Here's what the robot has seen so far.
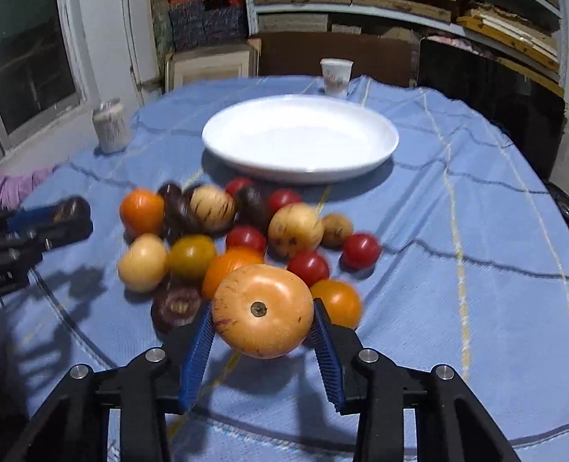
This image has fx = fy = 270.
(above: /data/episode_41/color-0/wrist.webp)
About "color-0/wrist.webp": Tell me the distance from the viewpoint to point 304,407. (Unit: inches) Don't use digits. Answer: five inches
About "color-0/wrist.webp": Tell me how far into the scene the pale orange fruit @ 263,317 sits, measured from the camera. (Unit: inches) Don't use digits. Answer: four inches
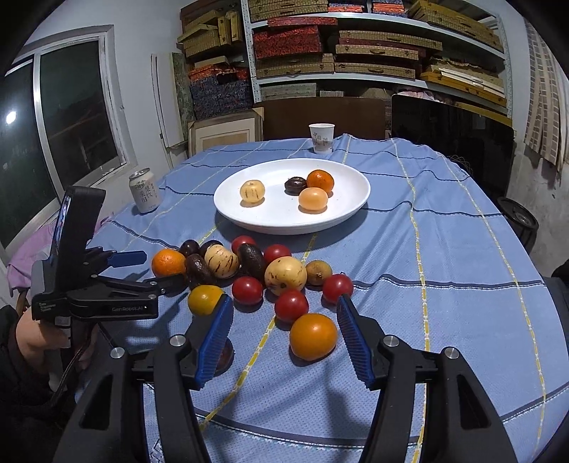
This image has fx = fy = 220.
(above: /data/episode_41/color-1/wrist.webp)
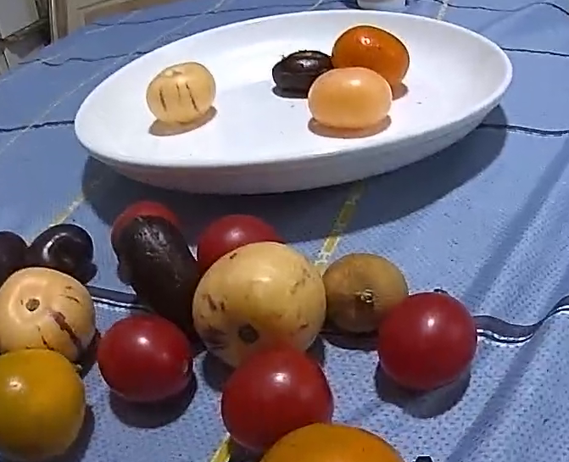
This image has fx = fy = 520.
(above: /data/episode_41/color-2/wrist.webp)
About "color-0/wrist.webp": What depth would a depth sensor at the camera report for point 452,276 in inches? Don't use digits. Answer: seven inches
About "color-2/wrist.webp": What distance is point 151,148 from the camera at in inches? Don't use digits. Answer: twelve inches
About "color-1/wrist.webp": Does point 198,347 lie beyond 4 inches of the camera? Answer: no
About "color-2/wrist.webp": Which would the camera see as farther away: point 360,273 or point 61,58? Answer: point 61,58
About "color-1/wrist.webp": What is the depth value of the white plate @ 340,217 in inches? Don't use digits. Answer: ten inches
